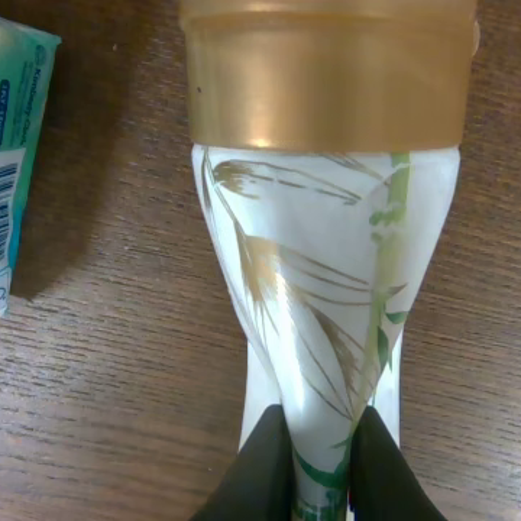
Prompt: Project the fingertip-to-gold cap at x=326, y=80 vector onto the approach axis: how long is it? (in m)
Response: about 0.009 m

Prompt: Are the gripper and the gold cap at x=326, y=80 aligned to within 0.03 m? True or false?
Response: false

